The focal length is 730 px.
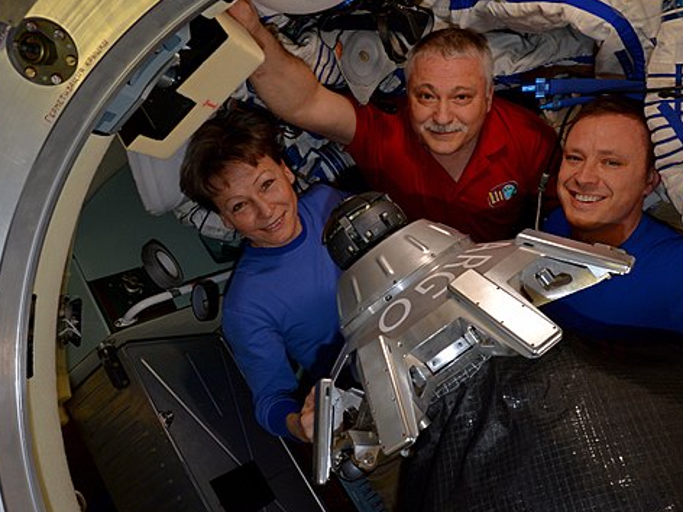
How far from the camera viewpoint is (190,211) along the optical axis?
88.0 inches

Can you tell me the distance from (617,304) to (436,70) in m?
0.73

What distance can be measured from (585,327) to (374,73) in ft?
3.03

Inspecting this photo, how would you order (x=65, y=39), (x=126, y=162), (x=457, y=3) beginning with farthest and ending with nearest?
(x=126, y=162) > (x=457, y=3) > (x=65, y=39)

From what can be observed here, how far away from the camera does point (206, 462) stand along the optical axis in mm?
1851

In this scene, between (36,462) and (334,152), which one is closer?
(36,462)

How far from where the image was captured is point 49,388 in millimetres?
1211

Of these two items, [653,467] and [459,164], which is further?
[459,164]

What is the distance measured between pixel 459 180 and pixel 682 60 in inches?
24.5

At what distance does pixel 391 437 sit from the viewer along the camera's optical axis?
3.52 feet

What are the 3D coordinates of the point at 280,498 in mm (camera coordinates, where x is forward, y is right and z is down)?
(1935, -167, 656)

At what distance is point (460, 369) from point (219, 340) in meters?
1.14

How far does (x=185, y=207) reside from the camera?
2.24 m

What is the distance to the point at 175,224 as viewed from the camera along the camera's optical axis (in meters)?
2.34

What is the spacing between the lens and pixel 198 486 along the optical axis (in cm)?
179

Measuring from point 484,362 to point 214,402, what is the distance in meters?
1.01

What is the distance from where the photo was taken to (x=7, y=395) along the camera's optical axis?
3.54 ft

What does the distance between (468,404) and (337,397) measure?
0.23 metres

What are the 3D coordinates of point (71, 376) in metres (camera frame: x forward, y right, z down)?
(2.12, -0.80, 0.36)

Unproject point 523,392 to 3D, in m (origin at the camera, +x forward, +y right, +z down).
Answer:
(1.23, 0.31, 0.23)

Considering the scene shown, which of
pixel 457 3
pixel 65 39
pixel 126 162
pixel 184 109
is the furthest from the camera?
pixel 126 162

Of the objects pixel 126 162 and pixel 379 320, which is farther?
pixel 126 162

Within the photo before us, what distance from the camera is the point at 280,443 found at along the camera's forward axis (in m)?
2.07
